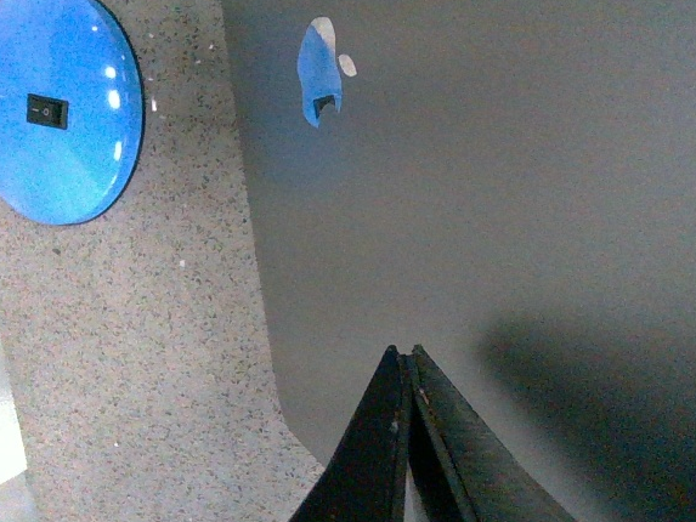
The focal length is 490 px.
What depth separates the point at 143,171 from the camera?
27.3 cm

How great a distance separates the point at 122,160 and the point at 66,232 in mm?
76

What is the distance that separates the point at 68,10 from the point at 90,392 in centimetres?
23.0

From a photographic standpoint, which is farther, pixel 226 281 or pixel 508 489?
pixel 226 281

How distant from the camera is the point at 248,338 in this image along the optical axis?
260 millimetres

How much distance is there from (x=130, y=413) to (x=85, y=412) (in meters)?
0.042

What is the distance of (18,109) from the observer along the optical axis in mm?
267

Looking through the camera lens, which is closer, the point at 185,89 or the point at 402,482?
the point at 402,482

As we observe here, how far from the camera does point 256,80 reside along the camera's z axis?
9.08 inches

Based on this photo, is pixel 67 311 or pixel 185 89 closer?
pixel 185 89

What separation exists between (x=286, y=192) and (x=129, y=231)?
112 millimetres

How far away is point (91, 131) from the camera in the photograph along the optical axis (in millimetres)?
260

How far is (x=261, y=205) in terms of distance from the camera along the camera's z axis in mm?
240

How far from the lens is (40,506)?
0.360 metres

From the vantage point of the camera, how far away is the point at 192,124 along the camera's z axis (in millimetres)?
255

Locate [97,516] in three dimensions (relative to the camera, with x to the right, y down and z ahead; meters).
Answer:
(-0.174, 0.177, 0.335)

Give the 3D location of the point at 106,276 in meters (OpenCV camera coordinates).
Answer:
(-0.148, 0.009, 0.297)
